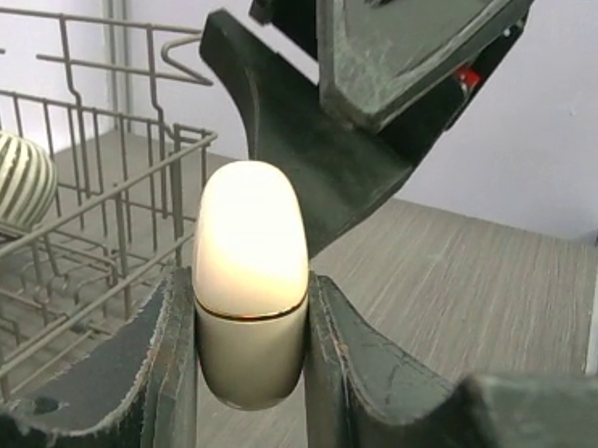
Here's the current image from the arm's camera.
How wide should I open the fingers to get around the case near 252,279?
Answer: Just about 0.022 metres.
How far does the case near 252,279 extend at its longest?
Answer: Around 0.050 metres, longest side.
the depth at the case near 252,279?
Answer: Somewhere near 0.113 metres.
